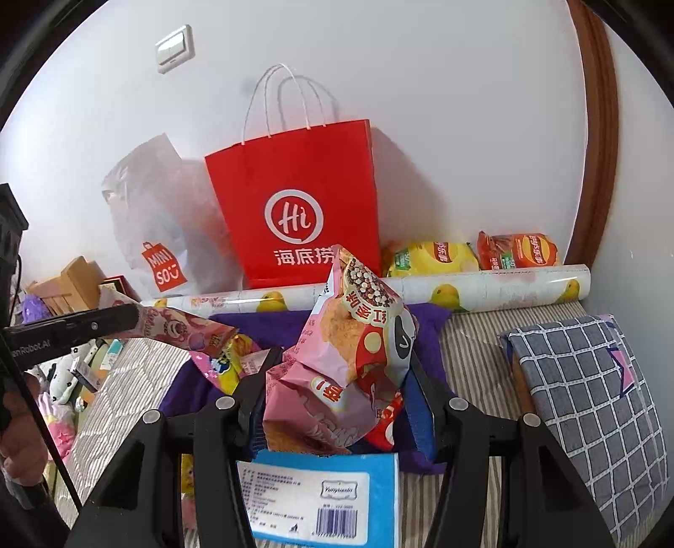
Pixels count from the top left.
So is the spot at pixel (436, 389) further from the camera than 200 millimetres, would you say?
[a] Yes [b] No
[b]
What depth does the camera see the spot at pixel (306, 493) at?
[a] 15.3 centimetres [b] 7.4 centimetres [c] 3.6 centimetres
[a]
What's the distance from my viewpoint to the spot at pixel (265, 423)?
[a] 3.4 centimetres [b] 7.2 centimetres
[b]
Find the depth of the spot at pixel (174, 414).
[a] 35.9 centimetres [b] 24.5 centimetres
[b]
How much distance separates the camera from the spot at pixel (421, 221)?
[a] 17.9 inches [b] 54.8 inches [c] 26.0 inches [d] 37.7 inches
[a]
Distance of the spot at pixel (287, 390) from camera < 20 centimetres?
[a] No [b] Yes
[b]
